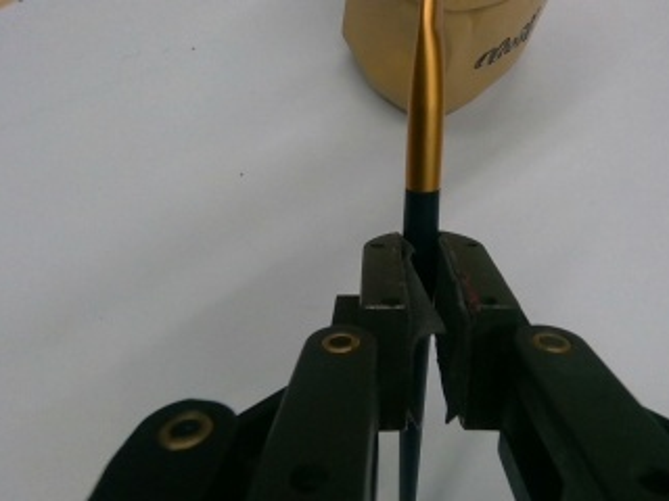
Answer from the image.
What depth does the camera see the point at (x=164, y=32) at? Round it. about 23 centimetres
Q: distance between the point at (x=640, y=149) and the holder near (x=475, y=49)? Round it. about 9 centimetres
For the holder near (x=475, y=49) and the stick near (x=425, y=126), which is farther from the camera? the holder
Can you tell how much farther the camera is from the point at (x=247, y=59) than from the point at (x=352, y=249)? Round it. about 3 centimetres
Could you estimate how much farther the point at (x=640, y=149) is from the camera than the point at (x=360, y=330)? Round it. about 11 centimetres
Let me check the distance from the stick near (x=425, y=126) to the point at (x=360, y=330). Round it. about 5 centimetres
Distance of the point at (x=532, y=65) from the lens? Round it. about 20 centimetres
